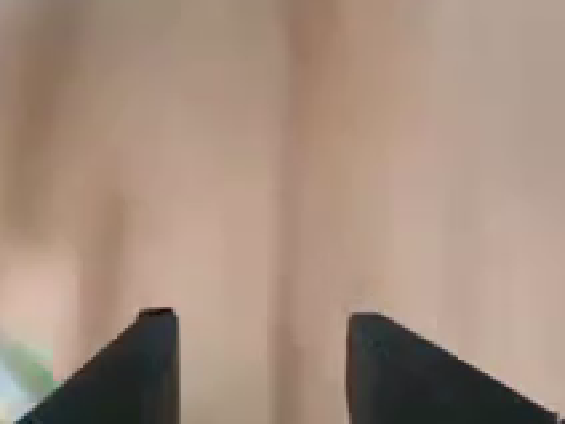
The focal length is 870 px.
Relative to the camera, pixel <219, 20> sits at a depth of 41.4 cm.
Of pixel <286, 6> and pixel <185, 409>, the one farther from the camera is pixel <286, 6>.
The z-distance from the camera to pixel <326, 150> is 36.9 cm.
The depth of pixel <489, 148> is 34.6 cm.
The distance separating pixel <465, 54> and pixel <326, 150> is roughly 6.9 cm.
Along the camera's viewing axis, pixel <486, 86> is 35.7 cm out.
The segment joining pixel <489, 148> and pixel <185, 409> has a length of 15.9 cm.
